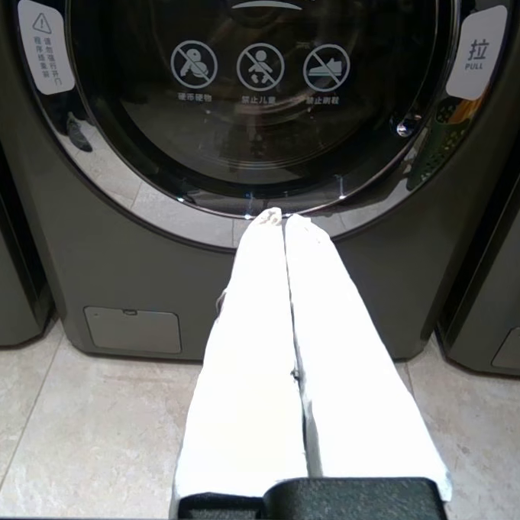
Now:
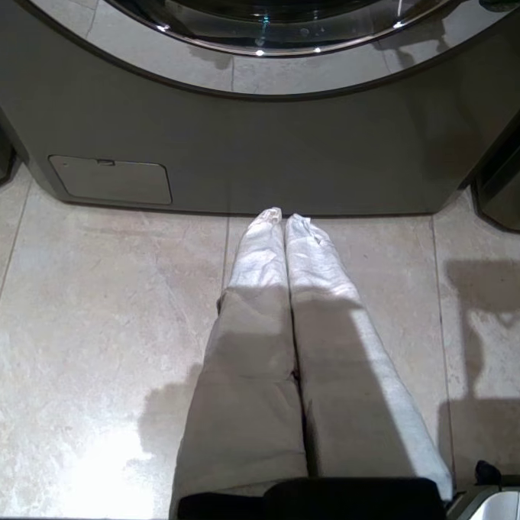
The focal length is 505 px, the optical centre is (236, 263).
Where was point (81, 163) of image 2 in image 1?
[109, 314]
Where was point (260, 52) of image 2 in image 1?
[250, 216]
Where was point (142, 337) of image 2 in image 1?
[149, 471]
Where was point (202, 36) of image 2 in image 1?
[210, 206]
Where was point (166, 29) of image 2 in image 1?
[186, 201]
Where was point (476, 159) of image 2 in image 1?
[429, 304]
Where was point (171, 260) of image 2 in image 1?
[179, 402]
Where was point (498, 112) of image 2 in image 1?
[434, 262]
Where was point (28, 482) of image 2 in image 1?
out of view
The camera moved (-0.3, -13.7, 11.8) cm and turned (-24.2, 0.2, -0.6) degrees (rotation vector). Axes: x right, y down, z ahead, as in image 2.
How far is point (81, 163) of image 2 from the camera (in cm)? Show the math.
In image 1: (109, 314)
Lens distortion: small
Without the rotation = (109, 314) rotated by (24.2, -0.2, 0.6) degrees = (101, 93)
Disparity in y = 93 - 163 = -70 px
Pixels from centre = 93 - 263 = -170 px
Depth = (focal length * move down - pixels from centre * move ahead) / disparity = (505 * (-13.7) - (-170) * 11.8) / (-70) = (-6918.5 - (-2006)) / (-70) = -4912.5 / (-70) = 70.2 cm
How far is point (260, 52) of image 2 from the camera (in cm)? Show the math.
In image 1: (250, 216)
Lens distortion: small
Without the rotation = (250, 216) rotated by (24.2, -0.2, 0.6) degrees = (252, -23)
Disparity in y = -23 - 52 = -75 px
Pixels from centre = -23 - 263 = -286 px
Depth = (focal length * move down - pixels from centre * move ahead) / disparity = (505 * (-13.7) - (-286) * 11.8) / (-75) = (-6918.5 - (-3374.8)) / (-75) = -3543.7 / (-75) = 47.2 cm
